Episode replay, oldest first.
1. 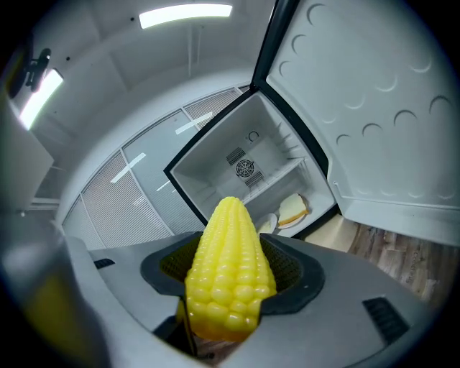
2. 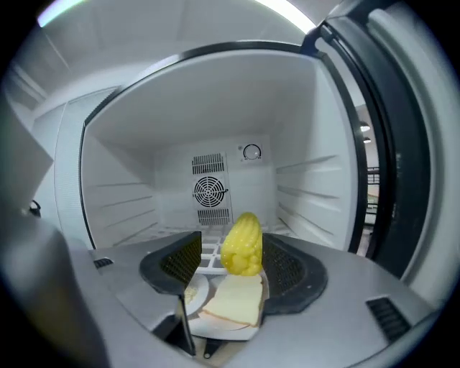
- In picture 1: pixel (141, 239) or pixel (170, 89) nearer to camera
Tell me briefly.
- Should be pixel (141, 239).
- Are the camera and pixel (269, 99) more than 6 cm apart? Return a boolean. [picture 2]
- True
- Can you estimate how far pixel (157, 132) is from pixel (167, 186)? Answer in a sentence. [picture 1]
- It comes to 83.4 cm.
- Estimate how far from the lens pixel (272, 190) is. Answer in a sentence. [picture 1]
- The camera is 48.5 cm from pixel (272, 190).
